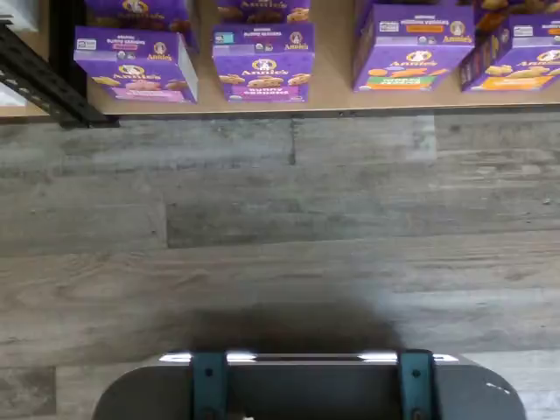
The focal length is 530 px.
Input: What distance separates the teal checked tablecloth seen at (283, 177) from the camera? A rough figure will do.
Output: I'd need a view that shows the teal checked tablecloth, and this one doesn't.
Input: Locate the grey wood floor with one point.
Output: (281, 220)
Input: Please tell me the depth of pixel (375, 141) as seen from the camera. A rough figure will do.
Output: That's 98 cm.
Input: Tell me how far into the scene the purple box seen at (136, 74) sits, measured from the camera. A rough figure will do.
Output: The camera is 75 cm from the purple box seen at (136, 74).
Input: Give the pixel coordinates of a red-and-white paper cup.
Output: This photo doesn't show any red-and-white paper cup.
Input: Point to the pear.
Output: I can't find the pear in this picture.
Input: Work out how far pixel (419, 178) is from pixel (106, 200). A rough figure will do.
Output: Looks like 57 cm.
